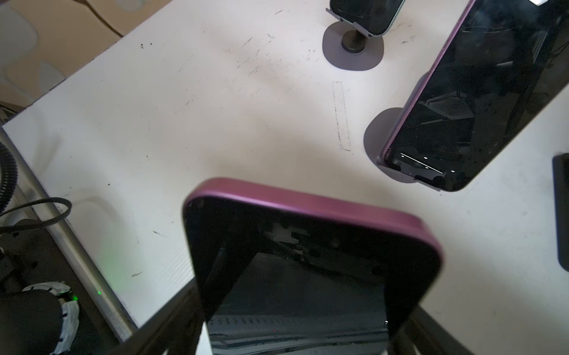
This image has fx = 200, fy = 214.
x, y, z in inches of the purple-cased phone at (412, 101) relative to the camera (x right, y down, z forward)?
(3.6, -2.0, 6.0)
